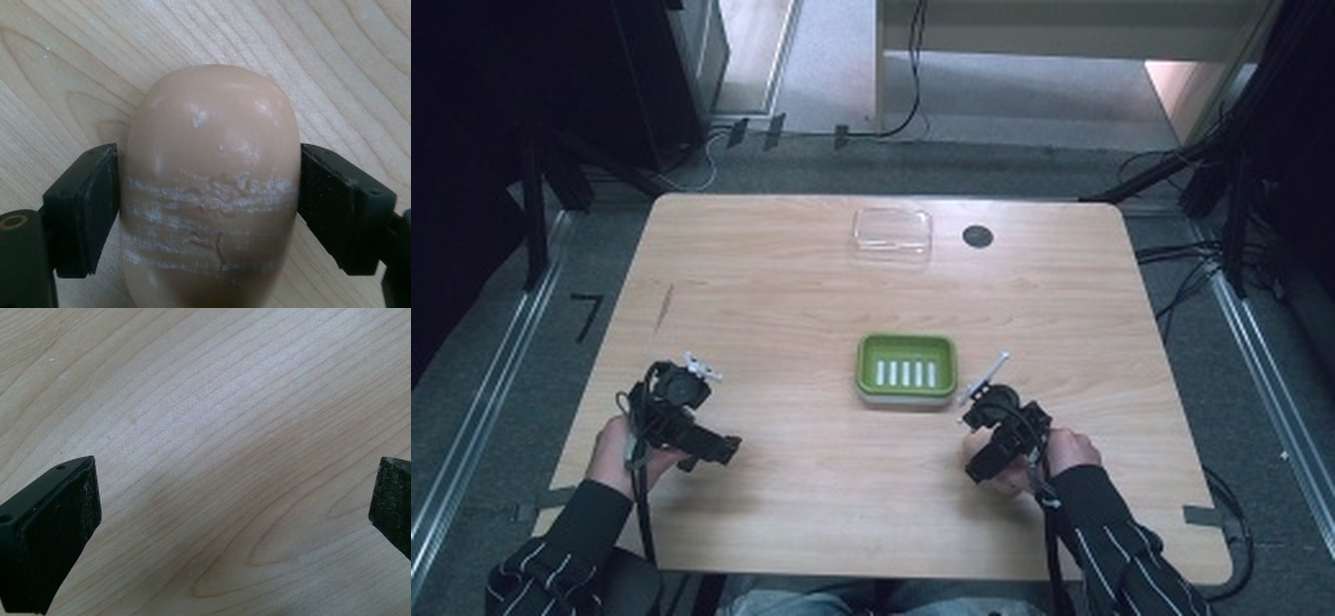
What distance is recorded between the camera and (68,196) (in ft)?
0.198

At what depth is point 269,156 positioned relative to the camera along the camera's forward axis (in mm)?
73

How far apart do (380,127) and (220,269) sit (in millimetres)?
82

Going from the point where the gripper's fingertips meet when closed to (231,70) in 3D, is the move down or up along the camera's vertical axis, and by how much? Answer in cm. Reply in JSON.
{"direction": "up", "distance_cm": 3.2}

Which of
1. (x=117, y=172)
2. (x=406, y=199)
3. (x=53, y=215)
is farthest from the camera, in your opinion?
(x=406, y=199)

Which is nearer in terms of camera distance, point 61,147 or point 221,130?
point 221,130

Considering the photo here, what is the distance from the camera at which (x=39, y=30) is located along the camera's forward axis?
0.094m

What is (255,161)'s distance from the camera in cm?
7.1

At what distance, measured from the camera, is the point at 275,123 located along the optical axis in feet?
0.245

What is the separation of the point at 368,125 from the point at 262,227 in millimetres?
65

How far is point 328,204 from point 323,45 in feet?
0.194

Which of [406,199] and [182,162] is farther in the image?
[406,199]

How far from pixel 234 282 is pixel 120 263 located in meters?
0.055

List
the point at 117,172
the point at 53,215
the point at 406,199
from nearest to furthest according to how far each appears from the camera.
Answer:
the point at 53,215 < the point at 117,172 < the point at 406,199

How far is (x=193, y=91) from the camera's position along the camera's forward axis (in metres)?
0.072

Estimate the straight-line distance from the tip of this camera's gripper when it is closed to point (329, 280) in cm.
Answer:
6.6

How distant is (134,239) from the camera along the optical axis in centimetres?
7.5

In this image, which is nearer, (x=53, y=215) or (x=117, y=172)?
(x=53, y=215)

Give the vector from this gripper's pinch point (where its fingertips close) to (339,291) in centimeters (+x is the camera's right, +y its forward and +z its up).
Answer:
(5.4, 0.7, -5.0)

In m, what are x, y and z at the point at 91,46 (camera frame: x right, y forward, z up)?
(-0.040, 0.096, 0.038)

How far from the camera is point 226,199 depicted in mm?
71

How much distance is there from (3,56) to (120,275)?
0.094m

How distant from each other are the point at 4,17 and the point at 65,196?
0.076 meters

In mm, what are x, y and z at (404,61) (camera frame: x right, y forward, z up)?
(73, 106, 34)

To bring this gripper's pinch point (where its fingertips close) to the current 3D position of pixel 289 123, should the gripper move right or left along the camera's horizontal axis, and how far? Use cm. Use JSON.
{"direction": "right", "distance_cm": 2.0}

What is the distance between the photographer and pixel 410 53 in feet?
0.345

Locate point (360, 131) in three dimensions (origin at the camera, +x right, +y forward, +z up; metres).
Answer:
(0.059, 0.109, 0.009)
